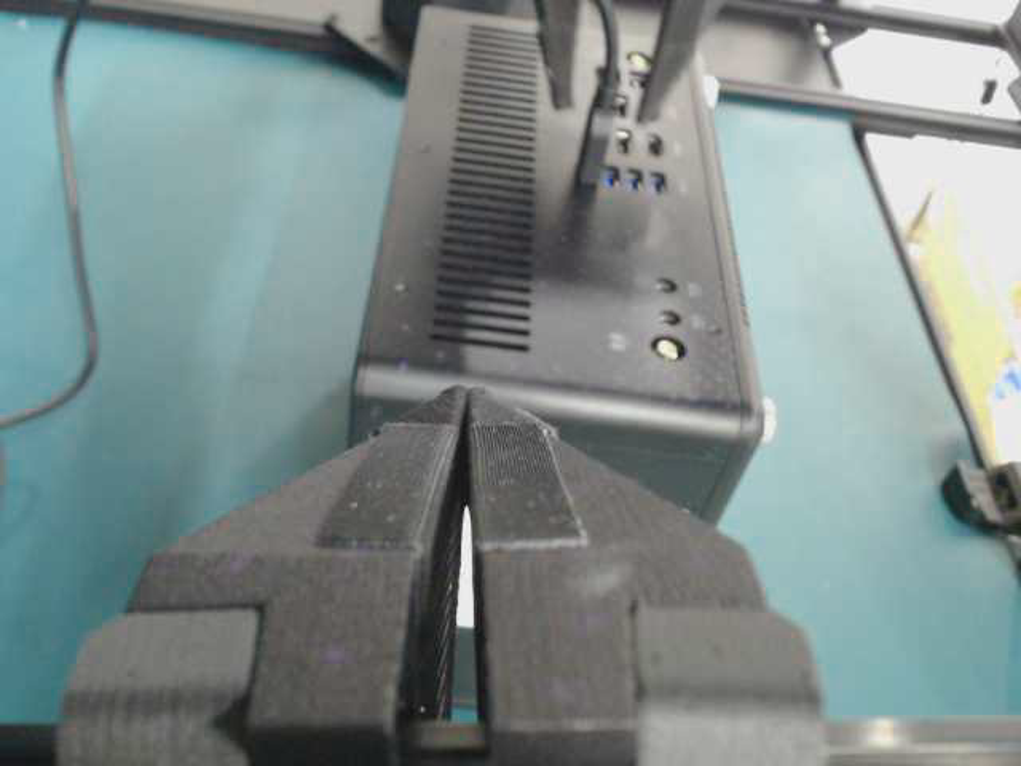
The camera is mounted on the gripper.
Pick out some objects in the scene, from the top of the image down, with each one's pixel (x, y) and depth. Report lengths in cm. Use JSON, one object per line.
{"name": "black computer box", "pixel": [614, 315], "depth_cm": 30.4}
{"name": "black plastic clamp", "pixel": [989, 501], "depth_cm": 51.6}

